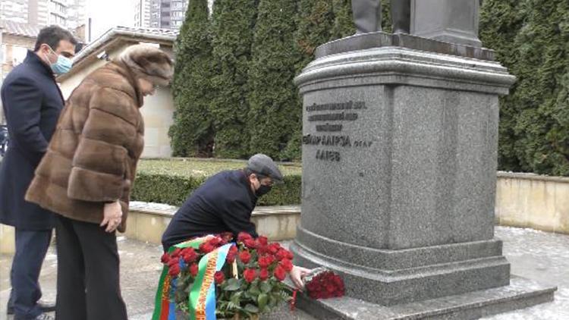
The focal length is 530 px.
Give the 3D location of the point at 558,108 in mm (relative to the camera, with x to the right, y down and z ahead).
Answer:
(3849, -719, 7434)

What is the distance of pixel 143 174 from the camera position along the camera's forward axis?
7.40 m

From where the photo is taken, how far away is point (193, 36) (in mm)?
13875

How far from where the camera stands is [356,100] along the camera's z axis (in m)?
3.96

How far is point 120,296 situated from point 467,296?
246 cm

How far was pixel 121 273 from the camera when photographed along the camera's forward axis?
5055mm

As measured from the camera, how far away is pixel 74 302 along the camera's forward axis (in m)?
3.06

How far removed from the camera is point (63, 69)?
13.2 feet

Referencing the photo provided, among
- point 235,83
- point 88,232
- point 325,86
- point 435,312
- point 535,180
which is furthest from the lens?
point 235,83

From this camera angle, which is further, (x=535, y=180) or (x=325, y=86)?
(x=535, y=180)

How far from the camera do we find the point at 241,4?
12.8m

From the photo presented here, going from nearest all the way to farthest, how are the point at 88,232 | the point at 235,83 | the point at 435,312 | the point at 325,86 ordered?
the point at 88,232 → the point at 435,312 → the point at 325,86 → the point at 235,83

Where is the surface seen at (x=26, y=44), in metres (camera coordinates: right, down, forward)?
(-26.38, -11.81, 54.09)

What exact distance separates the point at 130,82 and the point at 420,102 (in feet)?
6.84

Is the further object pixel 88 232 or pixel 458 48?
pixel 458 48

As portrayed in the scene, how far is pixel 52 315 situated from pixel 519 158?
700 centimetres

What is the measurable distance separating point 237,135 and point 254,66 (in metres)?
1.84

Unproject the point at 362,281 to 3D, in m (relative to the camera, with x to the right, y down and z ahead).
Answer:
(0.55, 0.86, 3.73)

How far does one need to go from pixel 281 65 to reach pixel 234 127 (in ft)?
7.42

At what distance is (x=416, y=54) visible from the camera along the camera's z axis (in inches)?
153

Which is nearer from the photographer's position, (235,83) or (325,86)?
(325,86)

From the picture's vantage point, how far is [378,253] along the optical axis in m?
3.74

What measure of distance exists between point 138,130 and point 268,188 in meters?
1.37
